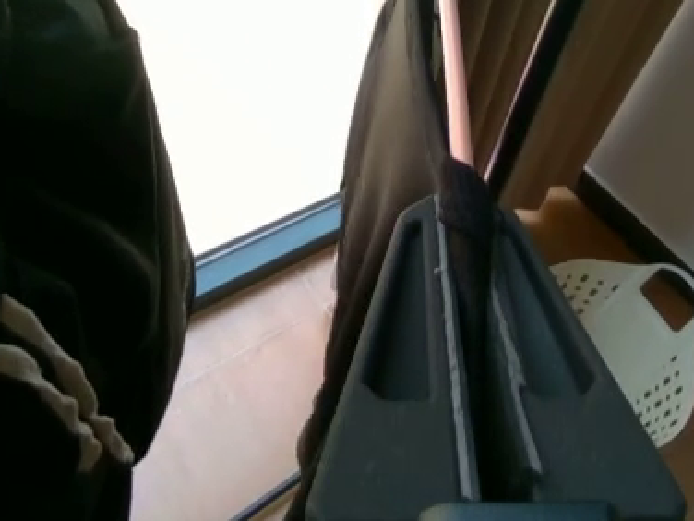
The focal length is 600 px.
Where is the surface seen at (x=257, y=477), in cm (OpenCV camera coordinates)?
(-17.0, 42.3, 120.0)

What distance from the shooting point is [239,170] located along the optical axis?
1.342 metres

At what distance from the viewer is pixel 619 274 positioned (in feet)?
3.818

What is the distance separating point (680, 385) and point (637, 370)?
0.382ft

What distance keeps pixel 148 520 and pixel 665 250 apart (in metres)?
1.377

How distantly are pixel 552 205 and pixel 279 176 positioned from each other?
0.802 m

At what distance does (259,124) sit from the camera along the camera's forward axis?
126.1 centimetres

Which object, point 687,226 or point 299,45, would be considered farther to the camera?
point 687,226

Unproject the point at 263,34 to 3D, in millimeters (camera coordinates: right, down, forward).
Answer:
(-149, -411, 1092)

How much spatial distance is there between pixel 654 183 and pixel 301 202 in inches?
36.45

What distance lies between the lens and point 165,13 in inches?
38.76

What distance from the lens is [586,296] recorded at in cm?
122.3

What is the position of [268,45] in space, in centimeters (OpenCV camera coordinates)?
(-14.2, -39.9, 111.6)

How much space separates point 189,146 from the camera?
122.5 cm

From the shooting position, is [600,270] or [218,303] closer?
[600,270]

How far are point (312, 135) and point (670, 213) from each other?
37.60 inches

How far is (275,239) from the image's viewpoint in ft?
4.940

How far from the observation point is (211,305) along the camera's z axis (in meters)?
1.432

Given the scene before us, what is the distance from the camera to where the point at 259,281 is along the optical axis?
4.867 ft

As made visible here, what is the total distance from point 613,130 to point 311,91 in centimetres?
84.3
